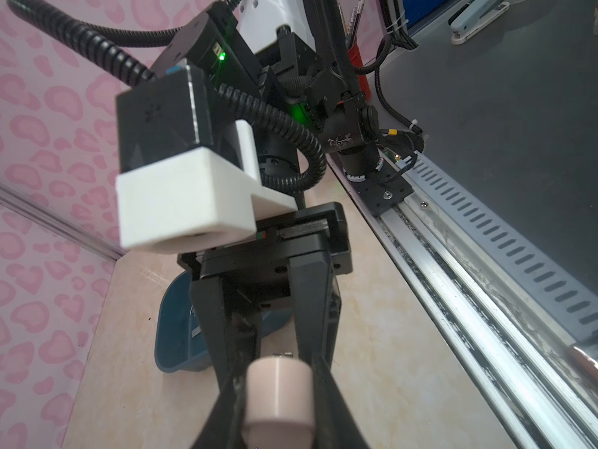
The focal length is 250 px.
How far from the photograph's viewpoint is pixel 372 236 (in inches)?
15.68

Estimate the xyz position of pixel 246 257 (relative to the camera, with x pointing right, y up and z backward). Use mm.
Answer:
(-28, -16, -130)

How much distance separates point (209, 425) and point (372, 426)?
0.284m

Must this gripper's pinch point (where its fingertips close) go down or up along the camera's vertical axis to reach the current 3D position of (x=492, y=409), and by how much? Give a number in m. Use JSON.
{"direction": "down", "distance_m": 0.109}

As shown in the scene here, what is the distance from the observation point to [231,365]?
117 mm

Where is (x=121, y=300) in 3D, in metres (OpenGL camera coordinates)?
(-0.473, -0.188, -0.632)

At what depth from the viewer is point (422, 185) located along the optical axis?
40.5 centimetres

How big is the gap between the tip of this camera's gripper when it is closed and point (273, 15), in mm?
247

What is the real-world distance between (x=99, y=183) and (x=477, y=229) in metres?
0.855

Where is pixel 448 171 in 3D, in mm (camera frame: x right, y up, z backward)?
(223, 75, -399)

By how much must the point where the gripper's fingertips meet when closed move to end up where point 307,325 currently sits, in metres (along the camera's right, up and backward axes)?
(0.012, 0.008, -0.022)

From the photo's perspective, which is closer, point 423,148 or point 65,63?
point 423,148

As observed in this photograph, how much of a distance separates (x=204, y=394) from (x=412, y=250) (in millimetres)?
372

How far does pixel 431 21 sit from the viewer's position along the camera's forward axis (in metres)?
0.626

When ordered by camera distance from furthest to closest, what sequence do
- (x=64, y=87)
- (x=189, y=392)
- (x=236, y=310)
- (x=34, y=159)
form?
(x=34, y=159) → (x=64, y=87) → (x=189, y=392) → (x=236, y=310)

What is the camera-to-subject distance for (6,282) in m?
0.520

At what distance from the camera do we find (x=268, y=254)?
0.128 meters

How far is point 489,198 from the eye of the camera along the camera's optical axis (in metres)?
0.349

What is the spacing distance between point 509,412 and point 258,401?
0.947ft

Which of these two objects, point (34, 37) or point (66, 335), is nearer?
point (34, 37)

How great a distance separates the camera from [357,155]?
410 millimetres

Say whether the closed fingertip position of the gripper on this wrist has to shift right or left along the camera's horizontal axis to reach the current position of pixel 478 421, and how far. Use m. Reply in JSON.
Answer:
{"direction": "right", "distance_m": 0.174}

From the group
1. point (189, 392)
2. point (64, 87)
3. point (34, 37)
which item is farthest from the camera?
point (64, 87)

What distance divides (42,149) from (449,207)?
0.878 metres

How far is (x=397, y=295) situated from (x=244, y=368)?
295 millimetres

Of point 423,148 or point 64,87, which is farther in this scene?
point 64,87

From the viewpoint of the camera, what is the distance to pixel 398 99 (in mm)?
537
